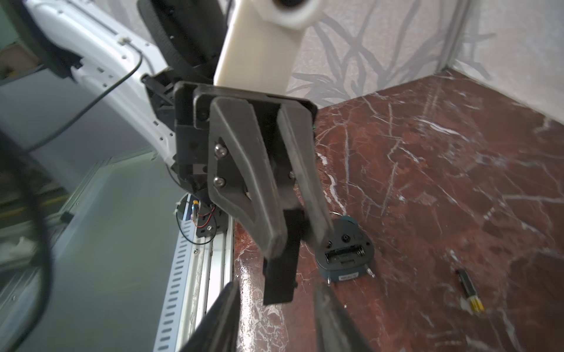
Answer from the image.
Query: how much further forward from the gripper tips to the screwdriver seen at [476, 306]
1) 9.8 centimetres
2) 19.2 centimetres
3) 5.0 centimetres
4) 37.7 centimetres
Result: 1)
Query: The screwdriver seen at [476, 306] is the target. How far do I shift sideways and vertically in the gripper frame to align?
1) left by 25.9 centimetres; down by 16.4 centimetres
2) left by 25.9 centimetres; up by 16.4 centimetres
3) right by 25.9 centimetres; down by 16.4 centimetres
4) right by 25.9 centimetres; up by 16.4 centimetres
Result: 3)
